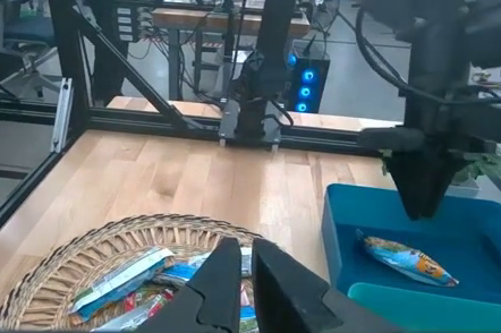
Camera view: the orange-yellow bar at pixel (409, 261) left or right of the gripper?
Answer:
right
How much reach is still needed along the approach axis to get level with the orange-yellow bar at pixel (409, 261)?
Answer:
~32.2 cm
